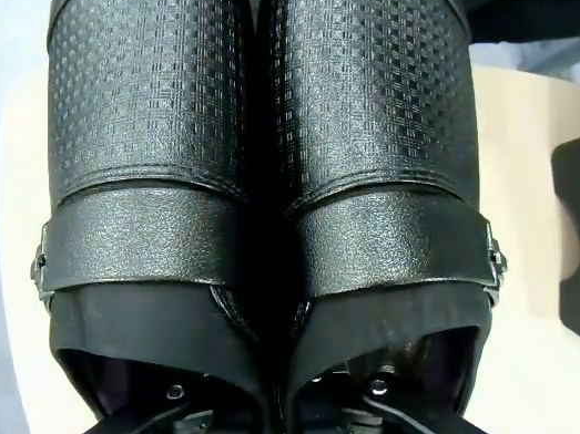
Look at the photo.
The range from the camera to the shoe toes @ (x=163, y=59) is 99mm.
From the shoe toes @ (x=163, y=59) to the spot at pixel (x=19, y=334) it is 276mm.
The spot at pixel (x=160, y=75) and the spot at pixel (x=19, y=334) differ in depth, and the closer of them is the spot at pixel (x=160, y=75).
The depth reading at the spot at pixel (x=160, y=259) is 87mm.
